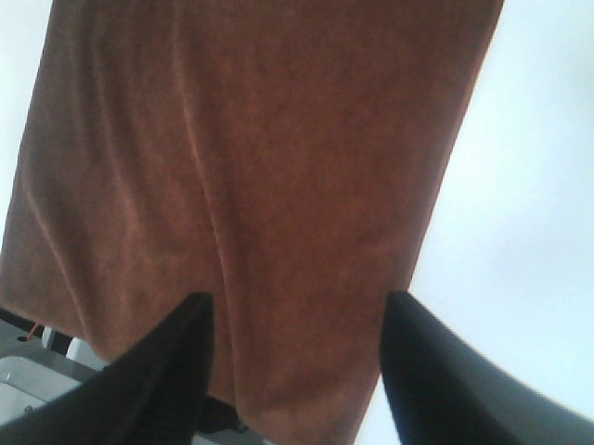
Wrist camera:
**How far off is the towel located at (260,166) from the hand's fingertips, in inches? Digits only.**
8.5

